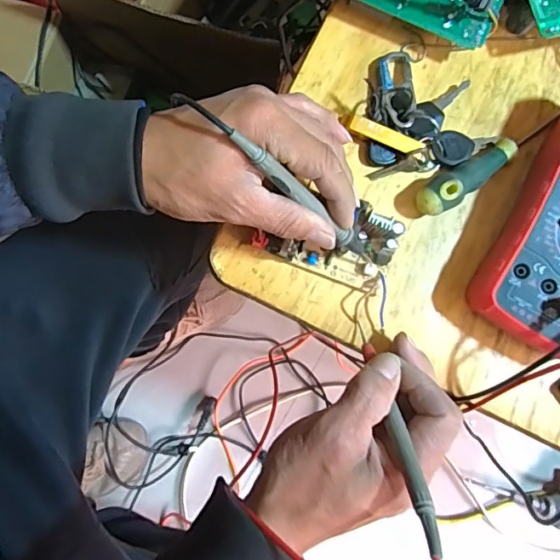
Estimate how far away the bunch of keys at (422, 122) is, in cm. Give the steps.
Edge pixels: (364, 136), (496, 137)
Physical span ≈ 9.7 cm
Apparent span = √((496 - 364)² + (137 - 136)²) = 132 px
Focal length ≈ 500 px
Distance = focal length × physical span / apparent span = 500 × 9.7 / 132 = 36.7 cm
